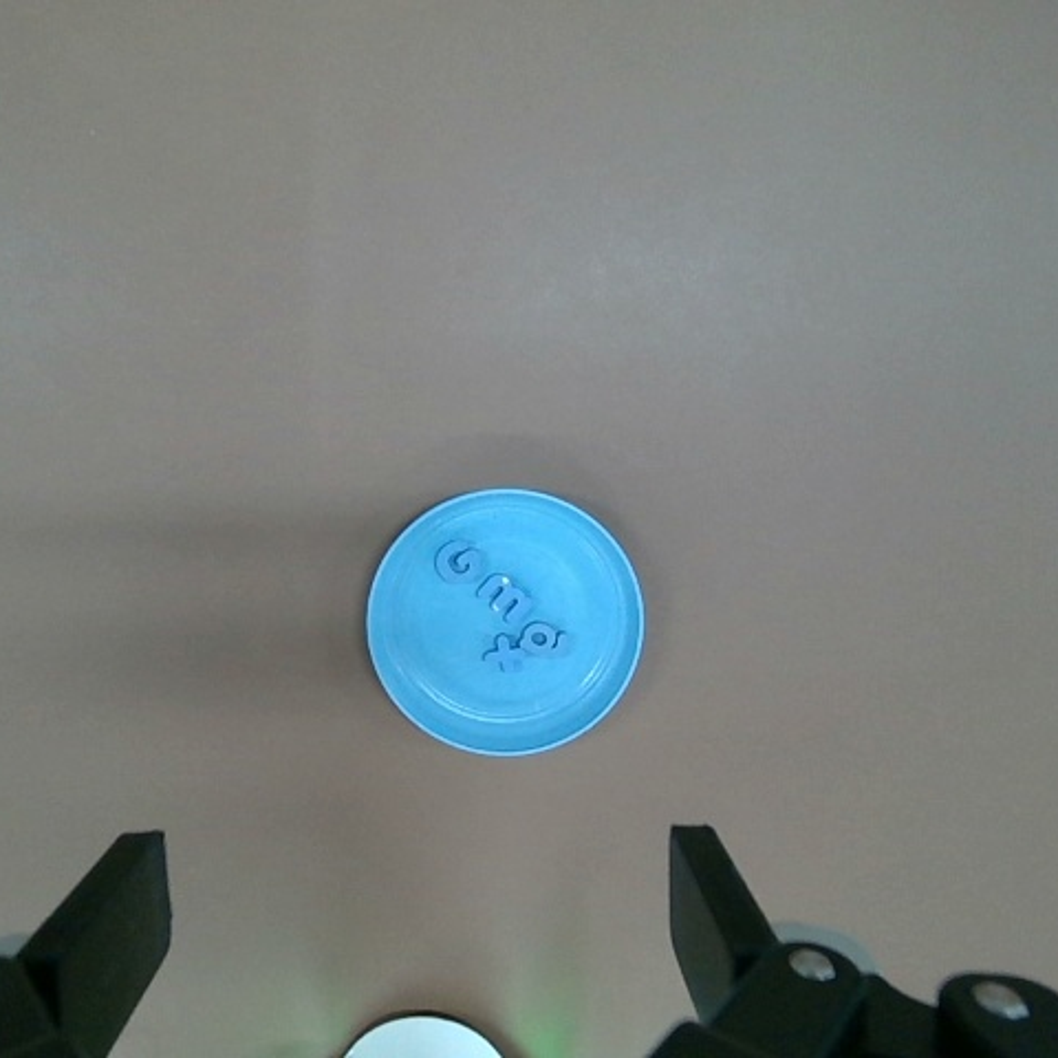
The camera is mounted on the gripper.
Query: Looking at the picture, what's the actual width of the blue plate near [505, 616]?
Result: 19.6 cm.
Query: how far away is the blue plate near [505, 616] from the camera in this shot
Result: 62.7 cm.
